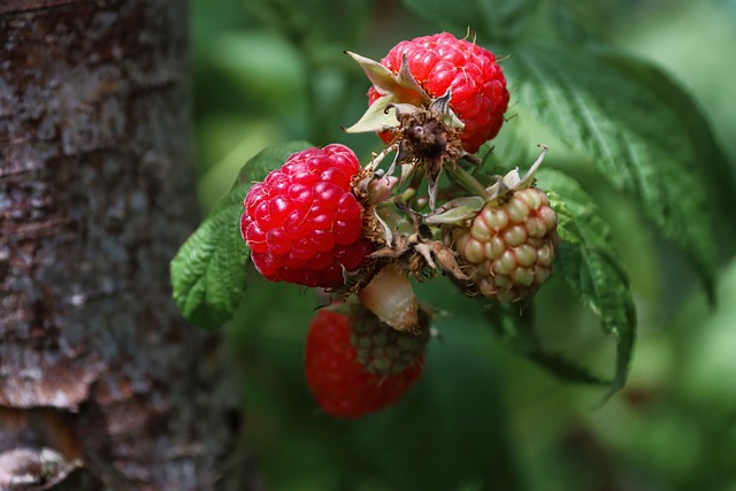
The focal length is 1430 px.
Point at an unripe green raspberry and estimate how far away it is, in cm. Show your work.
Pixel: (510, 245)
Endpoints: (481, 293), (542, 192)
Apparent size = √((542 - 481)² + (293 - 192)²) = 118 px
Real size ≈ 1.6 cm
Depth = focal length × real size / apparent size = 1430 × 1.6 / 118 = 19.4 cm
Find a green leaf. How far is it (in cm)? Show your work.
Pixel: (625, 139)
Endpoints: (528, 47), (714, 268)
Apparent size = √((714 - 528)² + (268 - 47)²) = 289 px
Real size ≈ 4.8 cm
Depth = focal length × real size / apparent size = 1430 × 4.8 / 289 = 23.8 cm
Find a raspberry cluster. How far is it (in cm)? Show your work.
Pixel: (399, 222)
Endpoints: (316, 401), (478, 46)
Apparent size = √((478 - 316)² + (401 - 46)²) = 390 px
Real size ≈ 5.3 cm
Depth = focal length × real size / apparent size = 1430 × 5.3 / 390 = 19.4 cm
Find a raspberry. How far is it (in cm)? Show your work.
Pixel: (307, 220)
Endpoints: (291, 282), (326, 146)
Apparent size = √((326 - 291)² + (282 - 146)²) = 140 px
Real size ≈ 1.9 cm
Depth = focal length × real size / apparent size = 1430 × 1.9 / 140 = 19.4 cm
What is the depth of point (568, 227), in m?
0.210
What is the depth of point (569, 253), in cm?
21.3
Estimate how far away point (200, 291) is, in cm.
21.5
